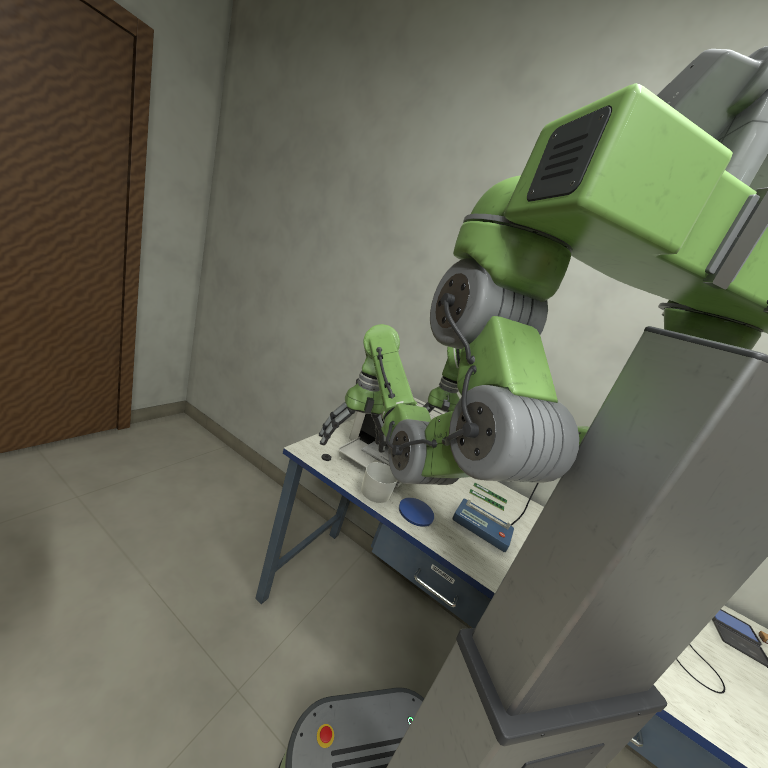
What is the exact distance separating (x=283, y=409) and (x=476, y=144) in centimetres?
160.6

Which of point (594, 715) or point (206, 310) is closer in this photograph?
point (594, 715)

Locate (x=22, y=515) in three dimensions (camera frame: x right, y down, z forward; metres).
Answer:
(-1.567, 0.570, 1.419)

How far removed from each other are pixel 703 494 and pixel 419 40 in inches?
70.29

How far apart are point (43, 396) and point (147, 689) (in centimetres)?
152.6

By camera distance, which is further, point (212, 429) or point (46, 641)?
point (212, 429)

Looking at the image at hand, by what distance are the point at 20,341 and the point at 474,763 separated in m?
2.266

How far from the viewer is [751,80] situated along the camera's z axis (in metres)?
0.342

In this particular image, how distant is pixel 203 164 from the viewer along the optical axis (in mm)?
1916

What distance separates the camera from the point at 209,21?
167.4 cm

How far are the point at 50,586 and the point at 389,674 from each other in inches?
51.86

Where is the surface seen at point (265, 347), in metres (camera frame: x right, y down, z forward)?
(-0.713, -0.220, 1.970)

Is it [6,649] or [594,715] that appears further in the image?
[6,649]

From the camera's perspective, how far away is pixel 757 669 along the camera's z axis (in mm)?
867

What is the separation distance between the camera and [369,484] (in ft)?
3.305

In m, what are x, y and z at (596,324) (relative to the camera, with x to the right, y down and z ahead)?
(0.747, -0.209, 1.151)

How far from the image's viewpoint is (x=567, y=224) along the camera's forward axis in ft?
0.960

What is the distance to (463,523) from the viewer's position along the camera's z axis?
1.033 metres

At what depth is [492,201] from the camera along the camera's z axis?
365 millimetres

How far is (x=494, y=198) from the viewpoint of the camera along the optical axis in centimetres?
36.4

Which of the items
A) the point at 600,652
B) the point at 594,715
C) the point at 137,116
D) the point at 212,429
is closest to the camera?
the point at 600,652

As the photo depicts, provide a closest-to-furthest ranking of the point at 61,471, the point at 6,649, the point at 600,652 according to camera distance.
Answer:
the point at 600,652 < the point at 6,649 < the point at 61,471

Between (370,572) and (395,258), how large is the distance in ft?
5.100
